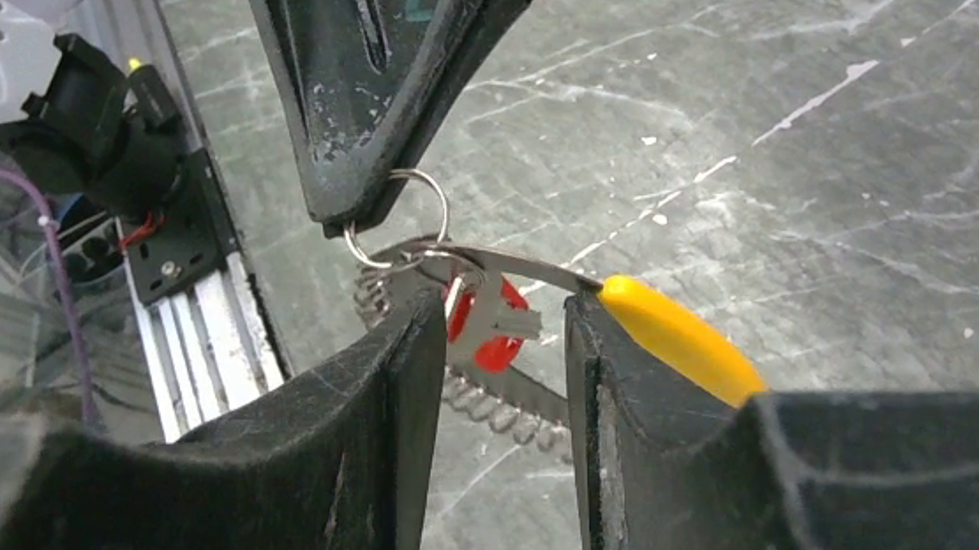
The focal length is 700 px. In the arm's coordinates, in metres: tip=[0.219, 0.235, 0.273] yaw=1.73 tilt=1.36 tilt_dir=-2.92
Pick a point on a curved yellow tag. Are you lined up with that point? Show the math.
Curved yellow tag: pixel (665, 328)
Going straight down, the gripper lands at: (652, 461)
Error right in the picture ≈ 0.030 m
Error up in the picture ≈ -0.007 m, after correcting for the viewing angle (in raw pixels, the point is above the landing spot)
Picture right, in the arm's axes = (cos(yaw), sin(yaw)) = (cos(1.73), sin(1.73)) = (-0.159, 0.987)
Picture up, in the arm's axes = (-sin(yaw), cos(yaw)) = (-0.987, -0.159)
Move = error right * picture right + error up * picture up = 0.030 * (-0.159, 0.987) + (-0.007) * (-0.987, -0.159) = (0.002, 0.031) m
New position = tip + move = (0.219, 0.235) + (0.002, 0.031) = (0.221, 0.266) m
Distance to move = sqrt(0.002^2 + 0.031^2) = 0.031 m
Lined up (within 0.02 m)? 0.031 >= 0.02, so no
